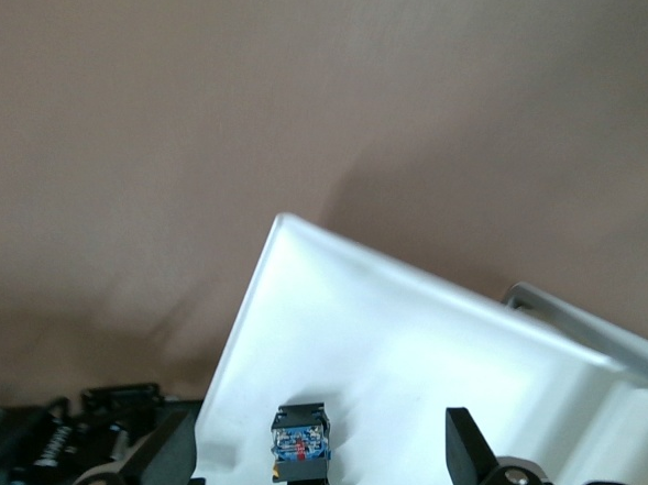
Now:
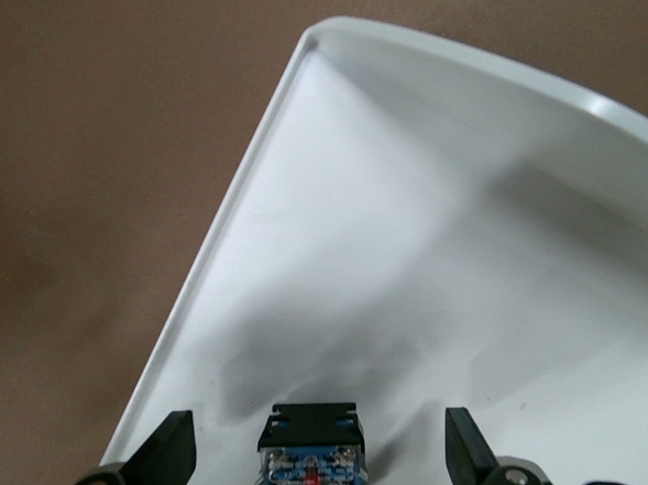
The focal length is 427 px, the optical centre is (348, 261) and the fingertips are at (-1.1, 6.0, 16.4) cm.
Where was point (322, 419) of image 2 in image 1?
[304, 413]
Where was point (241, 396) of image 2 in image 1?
[260, 403]
